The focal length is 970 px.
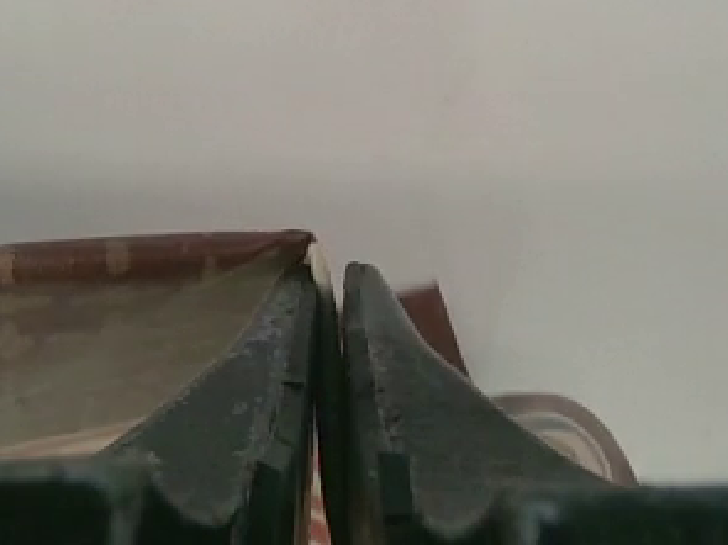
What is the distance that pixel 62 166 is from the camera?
53.4 cm

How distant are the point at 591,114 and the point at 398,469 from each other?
532 mm

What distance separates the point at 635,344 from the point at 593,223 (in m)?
0.07

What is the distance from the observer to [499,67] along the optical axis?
596 mm

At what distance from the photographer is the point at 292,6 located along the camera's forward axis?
0.61 metres

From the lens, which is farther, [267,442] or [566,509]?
[267,442]

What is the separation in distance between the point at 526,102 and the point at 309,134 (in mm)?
135

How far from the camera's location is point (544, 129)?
22.55 inches

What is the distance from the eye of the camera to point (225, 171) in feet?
1.77

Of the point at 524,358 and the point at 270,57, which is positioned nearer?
the point at 524,358

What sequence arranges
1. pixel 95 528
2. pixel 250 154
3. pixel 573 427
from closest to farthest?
pixel 95 528 < pixel 573 427 < pixel 250 154

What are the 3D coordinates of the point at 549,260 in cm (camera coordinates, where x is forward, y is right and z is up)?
(52.5, 10.0, 0.7)

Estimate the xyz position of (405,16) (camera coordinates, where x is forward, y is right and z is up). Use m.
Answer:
(0.614, 0.027, 0.167)

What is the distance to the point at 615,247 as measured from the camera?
53.2 centimetres

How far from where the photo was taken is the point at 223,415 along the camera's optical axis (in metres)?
0.09

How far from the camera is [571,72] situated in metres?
0.60

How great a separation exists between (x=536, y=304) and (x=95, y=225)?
0.24 meters

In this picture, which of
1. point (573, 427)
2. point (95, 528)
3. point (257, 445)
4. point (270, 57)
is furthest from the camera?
point (270, 57)

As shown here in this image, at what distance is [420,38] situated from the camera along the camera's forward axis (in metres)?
0.60

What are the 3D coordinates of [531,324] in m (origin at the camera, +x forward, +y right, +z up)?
(0.504, 0.086, -0.026)

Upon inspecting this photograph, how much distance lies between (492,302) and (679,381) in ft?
0.33

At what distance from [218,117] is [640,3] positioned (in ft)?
0.97

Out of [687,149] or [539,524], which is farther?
[687,149]
